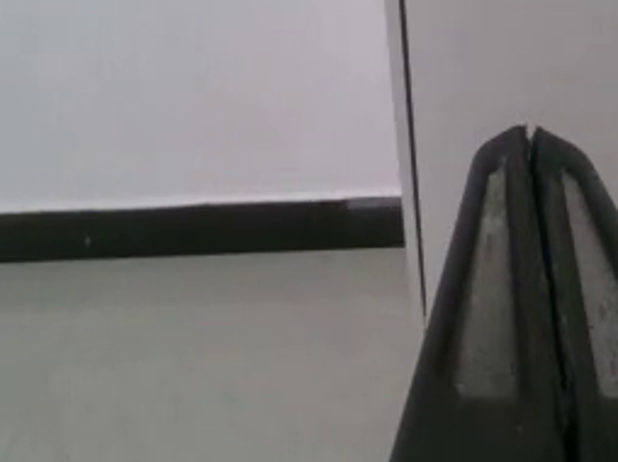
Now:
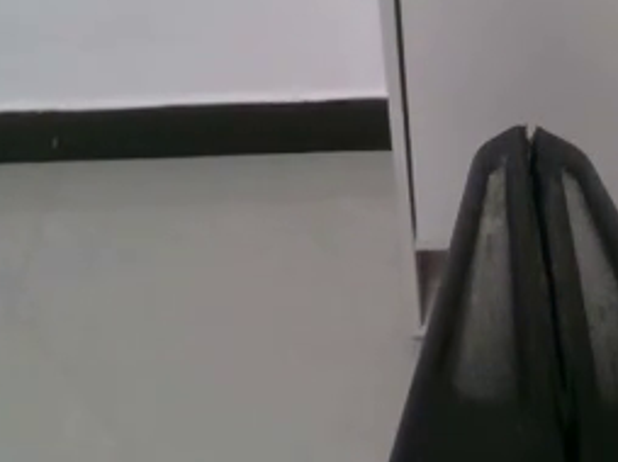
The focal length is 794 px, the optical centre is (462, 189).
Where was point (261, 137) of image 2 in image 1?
[282, 234]
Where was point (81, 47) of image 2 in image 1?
[120, 151]
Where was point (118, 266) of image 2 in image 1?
[143, 355]
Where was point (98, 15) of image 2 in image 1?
[138, 122]
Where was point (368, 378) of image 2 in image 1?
[382, 459]
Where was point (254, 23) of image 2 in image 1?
[279, 127]
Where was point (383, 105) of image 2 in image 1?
[396, 203]
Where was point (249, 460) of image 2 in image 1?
out of view
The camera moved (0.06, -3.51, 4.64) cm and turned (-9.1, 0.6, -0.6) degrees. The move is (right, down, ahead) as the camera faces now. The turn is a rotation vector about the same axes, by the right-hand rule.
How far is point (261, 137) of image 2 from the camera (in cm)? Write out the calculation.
In image 1: (282, 234)
Lens distortion: small
With the camera's turn undone = (282, 234) rotated by (9.1, -0.6, 0.6) degrees = (273, 106)
Disparity in y = 106 - 137 = -31 px
Pixels from centre = 106 - 189 = -83 px
Depth = (focal length * move down - pixels from centre * move ahead) / disparity = (794 * (-3.51) - (-83) * 4.64) / (-31) = (-2786.94 - (-385.12)) / (-31) = -2401.82 / (-31) = 77.5 cm
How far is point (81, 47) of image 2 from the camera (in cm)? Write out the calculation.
In image 1: (120, 151)
Lens distortion: small
With the camera's turn undone = (120, 151) rotated by (9.1, -0.6, 0.6) degrees = (104, 18)
Disparity in y = 18 - 47 = -29 px
Pixels from centre = 18 - 189 = -171 px
Depth = (focal length * move down - pixels from centre * move ahead) / disparity = (794 * (-3.51) - (-171) * 4.64) / (-29) = (-2786.94 - (-793.44)) / (-29) = -1993.5 / (-29) = 68.7 cm
